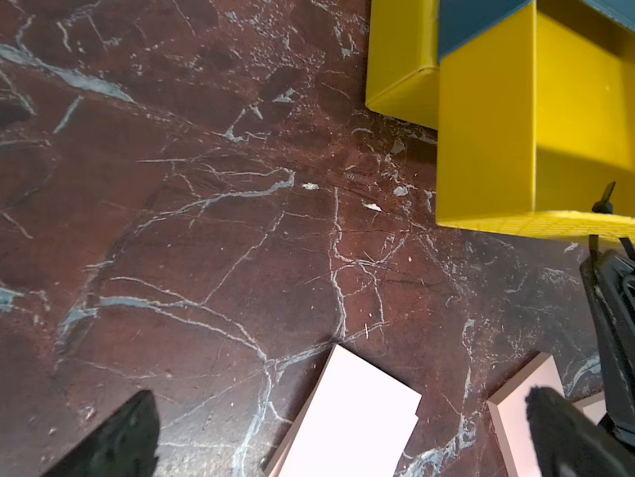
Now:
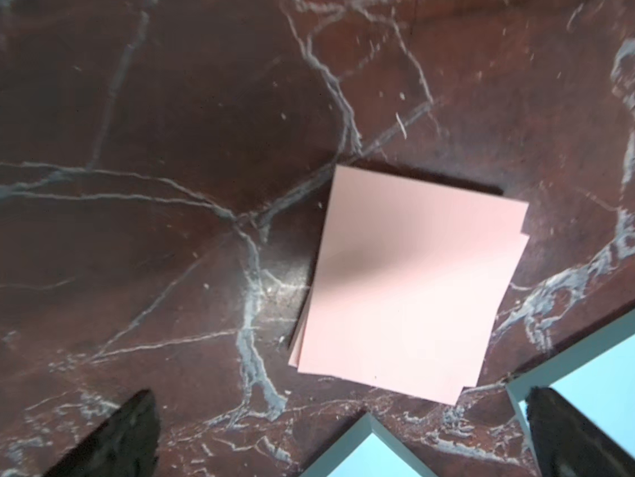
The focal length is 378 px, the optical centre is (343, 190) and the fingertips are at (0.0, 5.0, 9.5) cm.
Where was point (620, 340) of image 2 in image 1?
out of view
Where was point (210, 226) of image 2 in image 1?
[250, 362]
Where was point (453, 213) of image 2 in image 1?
[385, 391]
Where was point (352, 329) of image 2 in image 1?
[314, 459]
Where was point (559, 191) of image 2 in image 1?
[434, 393]
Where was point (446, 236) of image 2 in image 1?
[378, 406]
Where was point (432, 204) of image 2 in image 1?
[375, 383]
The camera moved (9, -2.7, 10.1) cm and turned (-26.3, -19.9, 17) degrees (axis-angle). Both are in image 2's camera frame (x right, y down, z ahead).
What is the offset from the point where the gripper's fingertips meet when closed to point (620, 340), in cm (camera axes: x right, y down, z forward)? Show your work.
Same point in image 1: out of view, so can't triangulate
Depth: about 17.0 cm
Right of the camera: about 12.5 cm
Down from the camera: about 6.3 cm
Offset = (right, down, depth) - fingertips = (12.5, 6.3, 17.0) - (0.0, 5.0, 9.5) = (12.5, 1.3, 7.5) cm
If I closed now, would that point be between the fingertips? no
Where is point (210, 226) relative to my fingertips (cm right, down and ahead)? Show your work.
Same point in image 1: (250, 362)
Lens distortion: small
Corrected for the turn = (250, 362) rotated by (26.3, 19.9, -17) degrees = (410, 177)
Shift in x = 410 - 210 = 200 px
Pixels from centre = 410 - 343 = 67 px
Depth = (focal length * move right - pixels from centre * move ahead) / shift = (378 * 9 - 67 * 10.1) / 200 = (3402 - 676.7) / 200 = 2725.3 / 200 = 13.6 cm
Right of the camera = (x - centre x) * depth / focal length = (210 - 343) * 13.6 / 378 = -4.8 cm
Down from the camera = (y - centre y) * depth / focal length = (226 - 190) * 13.6 / 378 = 1.3 cm
Offset = (right, down, depth) - fingertips = (-4.8, 1.3, 13.6) - (0.0, 5.0, 9.5) = (-4.8, -3.7, 4.1) cm
If I closed now, would that point be between the fingertips? no
